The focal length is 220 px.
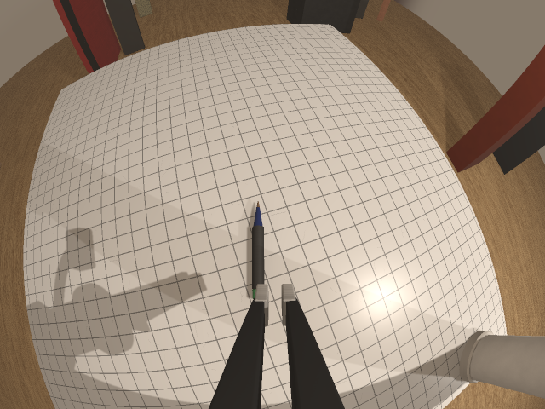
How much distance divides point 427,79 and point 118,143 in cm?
244.4

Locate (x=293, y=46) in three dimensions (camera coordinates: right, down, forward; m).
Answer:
(0.047, -0.356, 0.415)

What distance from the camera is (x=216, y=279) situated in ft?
0.761

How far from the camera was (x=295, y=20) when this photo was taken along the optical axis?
5.329 feet

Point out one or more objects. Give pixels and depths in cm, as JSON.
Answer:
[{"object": "marker", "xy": [257, 251], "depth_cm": 23.4}]

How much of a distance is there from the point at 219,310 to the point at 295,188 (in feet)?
0.561

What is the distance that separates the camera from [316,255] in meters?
0.250

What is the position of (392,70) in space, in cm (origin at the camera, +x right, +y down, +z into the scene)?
(105.7, -118.4, 152.8)

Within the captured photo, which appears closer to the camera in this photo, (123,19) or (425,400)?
(425,400)

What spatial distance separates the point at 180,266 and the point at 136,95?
13.13 inches

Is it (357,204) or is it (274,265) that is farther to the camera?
(357,204)

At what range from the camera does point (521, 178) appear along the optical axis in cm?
127.3

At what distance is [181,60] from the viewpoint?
0.379 metres

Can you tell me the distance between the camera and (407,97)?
1389 mm

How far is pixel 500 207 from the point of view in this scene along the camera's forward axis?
1096mm

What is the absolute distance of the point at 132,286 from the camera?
0.219 meters

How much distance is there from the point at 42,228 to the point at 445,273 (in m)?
0.638

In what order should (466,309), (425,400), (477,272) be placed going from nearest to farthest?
(425,400) < (466,309) < (477,272)
